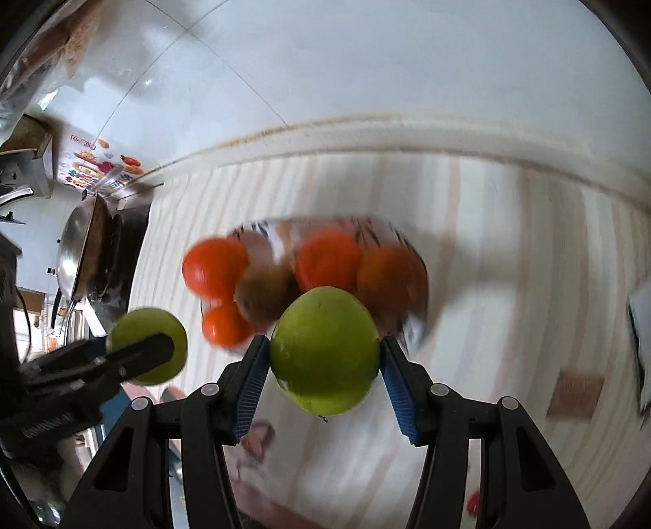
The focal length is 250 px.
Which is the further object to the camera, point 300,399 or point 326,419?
point 326,419

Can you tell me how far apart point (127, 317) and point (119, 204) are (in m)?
0.92

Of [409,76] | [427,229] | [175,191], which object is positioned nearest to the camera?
[409,76]

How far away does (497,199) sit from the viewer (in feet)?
0.66

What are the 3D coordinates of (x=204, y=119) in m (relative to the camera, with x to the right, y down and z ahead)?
(-0.168, -0.221, 0.275)

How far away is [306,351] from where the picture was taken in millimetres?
103

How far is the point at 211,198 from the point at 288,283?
271 millimetres

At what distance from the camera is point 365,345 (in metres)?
0.10

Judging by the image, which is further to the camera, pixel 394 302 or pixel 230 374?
pixel 394 302

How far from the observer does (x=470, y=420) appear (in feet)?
0.21

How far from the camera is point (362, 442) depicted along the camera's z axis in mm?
213

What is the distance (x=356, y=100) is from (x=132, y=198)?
789mm

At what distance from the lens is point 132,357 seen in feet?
0.36

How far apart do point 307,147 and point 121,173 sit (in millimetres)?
606

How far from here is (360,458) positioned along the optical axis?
210 mm

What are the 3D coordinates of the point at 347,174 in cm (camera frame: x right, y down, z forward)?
(2.8, -12.1, 28.0)

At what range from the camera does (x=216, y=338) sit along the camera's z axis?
0.24 m

